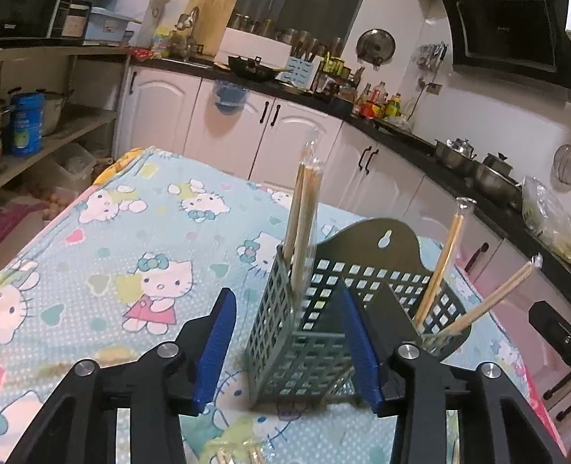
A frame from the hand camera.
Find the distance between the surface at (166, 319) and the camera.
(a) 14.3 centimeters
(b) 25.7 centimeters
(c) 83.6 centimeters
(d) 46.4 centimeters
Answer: (b) 25.7 centimeters
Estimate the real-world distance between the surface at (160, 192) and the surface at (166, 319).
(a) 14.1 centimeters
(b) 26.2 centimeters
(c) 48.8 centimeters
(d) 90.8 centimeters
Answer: (b) 26.2 centimeters
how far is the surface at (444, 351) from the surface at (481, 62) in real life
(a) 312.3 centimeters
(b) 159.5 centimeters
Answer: (b) 159.5 centimeters
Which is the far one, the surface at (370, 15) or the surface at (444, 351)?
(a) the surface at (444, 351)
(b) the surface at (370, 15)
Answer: (b) the surface at (370, 15)
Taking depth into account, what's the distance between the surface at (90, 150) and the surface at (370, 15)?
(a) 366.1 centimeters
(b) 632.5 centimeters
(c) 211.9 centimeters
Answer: (c) 211.9 centimeters
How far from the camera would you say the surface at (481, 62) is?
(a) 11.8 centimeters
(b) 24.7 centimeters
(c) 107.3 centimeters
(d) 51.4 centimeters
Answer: (c) 107.3 centimeters
